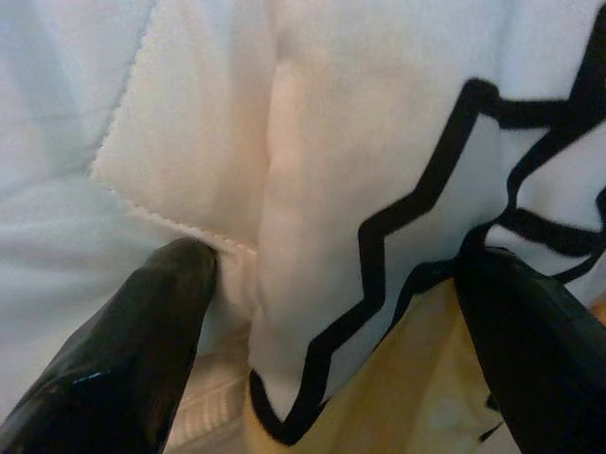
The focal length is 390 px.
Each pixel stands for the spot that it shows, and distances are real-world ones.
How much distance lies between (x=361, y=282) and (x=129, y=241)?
55 mm

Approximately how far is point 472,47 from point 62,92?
0.08 metres

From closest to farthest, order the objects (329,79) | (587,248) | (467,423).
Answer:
(329,79)
(587,248)
(467,423)

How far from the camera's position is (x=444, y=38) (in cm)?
6.3

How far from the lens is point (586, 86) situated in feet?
0.24

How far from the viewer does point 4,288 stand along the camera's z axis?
87mm

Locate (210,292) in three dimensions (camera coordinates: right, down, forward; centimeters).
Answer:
(-2.3, 1.6, 9.3)

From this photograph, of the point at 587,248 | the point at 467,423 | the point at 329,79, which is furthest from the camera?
the point at 467,423

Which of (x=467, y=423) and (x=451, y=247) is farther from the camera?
(x=467, y=423)

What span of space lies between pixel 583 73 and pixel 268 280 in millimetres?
73

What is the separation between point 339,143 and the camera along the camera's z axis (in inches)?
2.64

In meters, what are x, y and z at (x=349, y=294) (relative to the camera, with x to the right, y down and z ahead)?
(0.008, 0.013, 0.075)

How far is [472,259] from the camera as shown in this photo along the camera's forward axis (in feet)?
0.30

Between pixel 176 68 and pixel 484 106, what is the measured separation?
0.06 metres

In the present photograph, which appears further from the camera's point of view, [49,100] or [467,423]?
[467,423]

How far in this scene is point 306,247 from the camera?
0.07 metres

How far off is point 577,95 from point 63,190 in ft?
0.35

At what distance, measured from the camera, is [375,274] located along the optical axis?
7.5 cm

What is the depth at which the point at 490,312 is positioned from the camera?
83 millimetres

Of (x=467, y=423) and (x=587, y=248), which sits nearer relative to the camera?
(x=587, y=248)

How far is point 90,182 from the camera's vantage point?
84mm

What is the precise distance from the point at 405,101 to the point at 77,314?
91mm

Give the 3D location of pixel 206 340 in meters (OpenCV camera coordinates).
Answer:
(-0.026, 0.030, 0.101)
